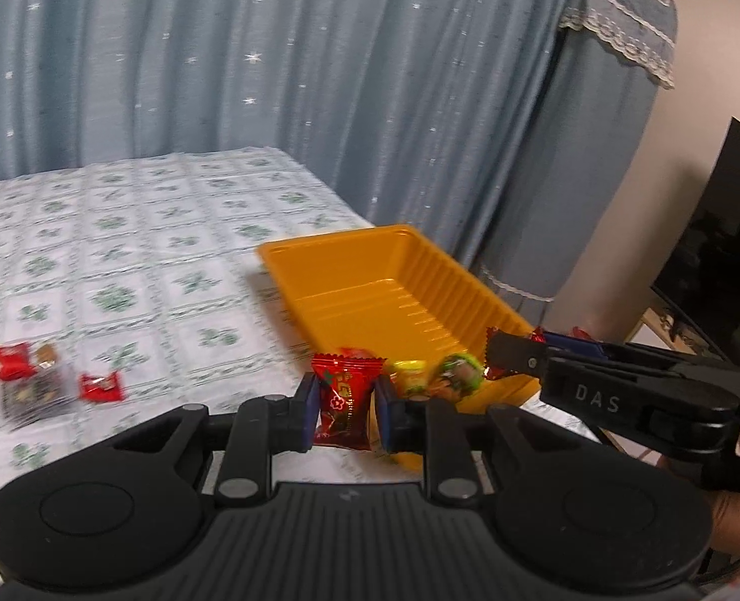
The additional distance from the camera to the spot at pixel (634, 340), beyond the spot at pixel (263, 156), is 0.346 metres.
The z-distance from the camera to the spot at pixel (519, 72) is 1.058 metres.
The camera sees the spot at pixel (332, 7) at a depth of 0.710 metres.
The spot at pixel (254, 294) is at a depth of 0.406 metres.
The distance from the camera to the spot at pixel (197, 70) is 0.639 metres.
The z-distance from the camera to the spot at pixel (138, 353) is 0.300 metres.
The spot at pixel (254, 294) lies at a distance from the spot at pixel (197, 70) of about 0.594 metres.
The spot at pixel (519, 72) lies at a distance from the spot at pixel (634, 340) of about 1.015 metres.
